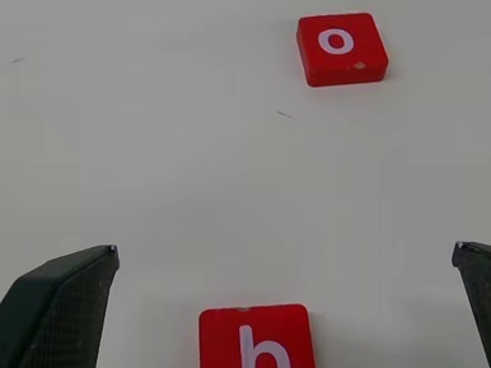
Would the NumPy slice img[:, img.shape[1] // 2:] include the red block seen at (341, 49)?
yes

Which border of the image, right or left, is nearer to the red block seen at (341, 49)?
right

